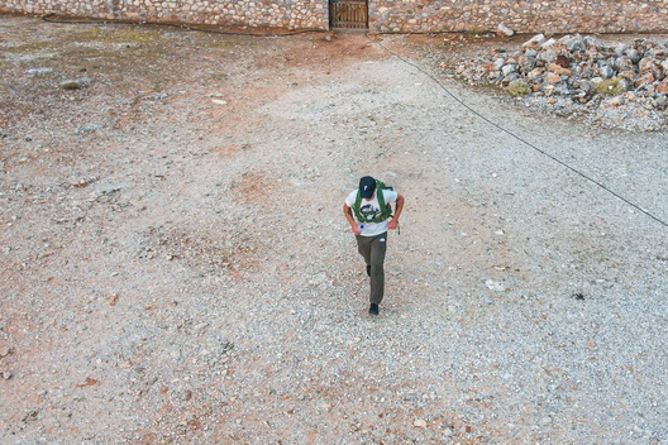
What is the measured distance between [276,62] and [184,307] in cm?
1020

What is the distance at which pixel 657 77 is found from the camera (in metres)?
14.2

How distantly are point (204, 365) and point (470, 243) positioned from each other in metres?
3.79

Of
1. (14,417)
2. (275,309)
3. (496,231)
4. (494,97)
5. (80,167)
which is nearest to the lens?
(14,417)

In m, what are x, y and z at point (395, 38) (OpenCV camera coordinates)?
(1.59, -4.75, 19.10)

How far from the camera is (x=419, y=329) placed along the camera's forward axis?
309 inches

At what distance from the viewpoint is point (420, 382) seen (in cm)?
710

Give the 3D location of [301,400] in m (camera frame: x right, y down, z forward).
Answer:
(-0.29, 1.62, 6.95)

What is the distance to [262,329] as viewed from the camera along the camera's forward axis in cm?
796

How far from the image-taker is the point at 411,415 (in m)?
6.72

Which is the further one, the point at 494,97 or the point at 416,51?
the point at 416,51

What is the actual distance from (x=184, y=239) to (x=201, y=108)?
5.33 metres

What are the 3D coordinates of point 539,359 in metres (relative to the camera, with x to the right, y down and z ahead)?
(2.04, 1.36, 7.36)

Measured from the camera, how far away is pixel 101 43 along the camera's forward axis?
60.6ft

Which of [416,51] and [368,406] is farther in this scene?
[416,51]

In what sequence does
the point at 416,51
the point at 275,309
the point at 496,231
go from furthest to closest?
the point at 416,51
the point at 496,231
the point at 275,309

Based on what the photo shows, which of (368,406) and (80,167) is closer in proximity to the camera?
(368,406)

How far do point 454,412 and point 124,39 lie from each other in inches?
590

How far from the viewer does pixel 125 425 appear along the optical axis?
6.73 meters

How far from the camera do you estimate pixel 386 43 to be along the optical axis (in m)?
18.7

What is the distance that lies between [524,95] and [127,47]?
957 cm

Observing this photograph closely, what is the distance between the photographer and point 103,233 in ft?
32.7

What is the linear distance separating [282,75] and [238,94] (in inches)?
64.3
